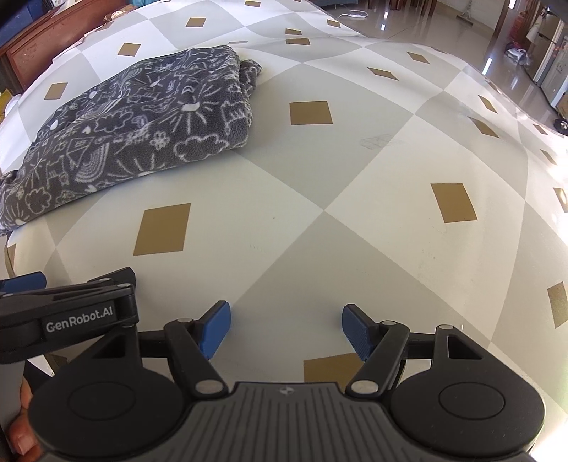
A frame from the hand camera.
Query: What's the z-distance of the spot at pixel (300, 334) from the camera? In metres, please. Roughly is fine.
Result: 0.16m.
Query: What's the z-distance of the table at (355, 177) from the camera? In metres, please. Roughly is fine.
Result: 0.21m.
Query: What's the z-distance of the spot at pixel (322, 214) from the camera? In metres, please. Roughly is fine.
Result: 0.20m.
